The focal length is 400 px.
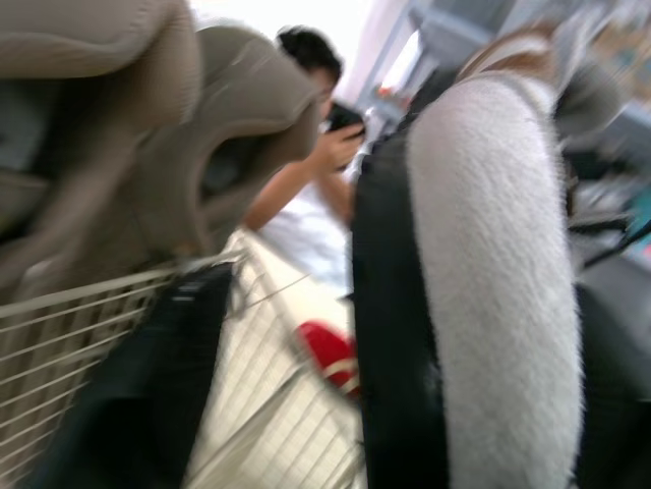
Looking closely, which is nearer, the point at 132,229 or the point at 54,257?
the point at 54,257

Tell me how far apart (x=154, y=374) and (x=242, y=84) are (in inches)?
5.22

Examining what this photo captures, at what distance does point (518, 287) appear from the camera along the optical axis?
0.06 meters

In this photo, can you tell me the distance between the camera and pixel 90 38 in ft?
0.25

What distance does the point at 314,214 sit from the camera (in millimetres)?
1012

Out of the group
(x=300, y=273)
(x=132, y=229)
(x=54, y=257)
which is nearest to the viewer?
(x=54, y=257)

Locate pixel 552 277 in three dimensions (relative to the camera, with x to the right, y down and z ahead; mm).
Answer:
(33, 5, 58)

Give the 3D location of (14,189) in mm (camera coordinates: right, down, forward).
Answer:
(-87, -15, 111)

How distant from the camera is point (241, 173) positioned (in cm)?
19.9

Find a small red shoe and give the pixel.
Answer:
(328, 347)

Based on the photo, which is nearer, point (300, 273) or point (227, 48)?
point (227, 48)

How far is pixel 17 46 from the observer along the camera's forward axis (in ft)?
0.26

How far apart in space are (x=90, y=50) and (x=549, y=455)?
10.5 cm

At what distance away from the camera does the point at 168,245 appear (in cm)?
17.5

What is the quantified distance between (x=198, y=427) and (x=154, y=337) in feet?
0.07

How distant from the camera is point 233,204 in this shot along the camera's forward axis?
20.4 centimetres

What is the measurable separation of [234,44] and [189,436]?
0.16 m

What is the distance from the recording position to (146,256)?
175 millimetres
